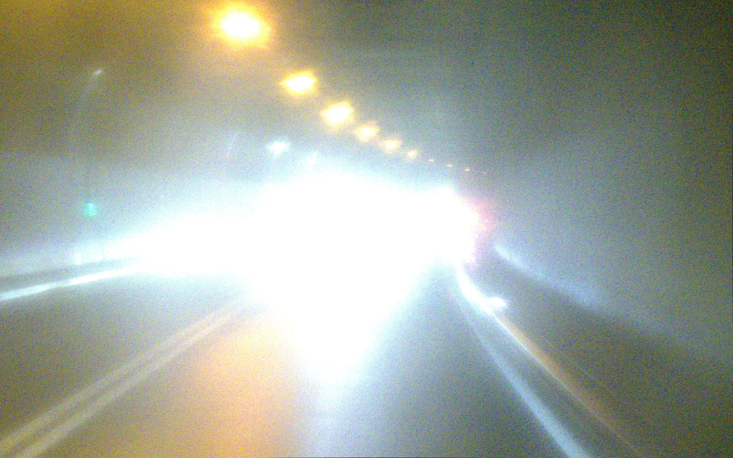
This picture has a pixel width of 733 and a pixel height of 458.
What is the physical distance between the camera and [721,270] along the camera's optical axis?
1131 centimetres

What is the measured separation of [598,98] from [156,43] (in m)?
12.4

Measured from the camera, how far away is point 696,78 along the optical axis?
490 inches

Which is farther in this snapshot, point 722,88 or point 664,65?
point 664,65

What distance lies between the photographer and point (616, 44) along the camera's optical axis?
16.1m

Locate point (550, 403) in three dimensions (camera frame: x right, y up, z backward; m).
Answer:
(1.50, -1.44, -10.56)

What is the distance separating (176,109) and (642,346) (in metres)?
26.8

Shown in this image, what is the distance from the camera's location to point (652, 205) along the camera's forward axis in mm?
14885

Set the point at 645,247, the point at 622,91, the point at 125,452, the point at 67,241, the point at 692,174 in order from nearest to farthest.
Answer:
the point at 125,452, the point at 692,174, the point at 645,247, the point at 622,91, the point at 67,241

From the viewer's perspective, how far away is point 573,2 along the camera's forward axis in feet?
58.8

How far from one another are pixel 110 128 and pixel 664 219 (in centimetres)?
2094

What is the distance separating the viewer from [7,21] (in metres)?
22.8

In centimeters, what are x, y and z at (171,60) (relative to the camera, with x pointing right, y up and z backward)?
(-460, 389, -3119)

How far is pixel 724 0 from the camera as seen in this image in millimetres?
11214

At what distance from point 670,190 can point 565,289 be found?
7.59 meters

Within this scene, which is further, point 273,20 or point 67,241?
point 67,241

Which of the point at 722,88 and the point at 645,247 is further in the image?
the point at 645,247

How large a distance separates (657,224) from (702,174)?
218 cm

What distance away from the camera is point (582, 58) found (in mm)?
18907

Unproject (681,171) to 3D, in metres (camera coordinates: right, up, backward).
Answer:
(3.25, 0.54, -13.38)

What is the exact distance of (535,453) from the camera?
8323 millimetres

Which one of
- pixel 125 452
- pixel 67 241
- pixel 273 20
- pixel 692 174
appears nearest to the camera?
pixel 125 452

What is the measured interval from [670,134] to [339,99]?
26864mm
